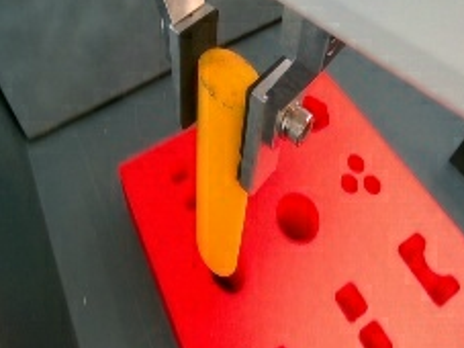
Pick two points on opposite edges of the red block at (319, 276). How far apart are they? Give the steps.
True size ≈ 23.2 cm
Endpoints: (177, 334), (451, 223)
Size in pixels = √((451 − 177)² + (334 − 223)²) = 296 px
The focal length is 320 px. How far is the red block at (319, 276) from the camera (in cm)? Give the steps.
Distance from the camera = focal length × true size ÷ size in pixels = 320 × 23.2 ÷ 296 = 25.1 cm
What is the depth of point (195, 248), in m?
0.25
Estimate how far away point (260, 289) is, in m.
0.24
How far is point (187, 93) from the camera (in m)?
0.14
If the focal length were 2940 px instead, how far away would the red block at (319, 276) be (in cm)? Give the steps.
Distance from the camera = focal length × true size ÷ size in pixels = 2940 × 23.2 ÷ 296 = 230.4 cm
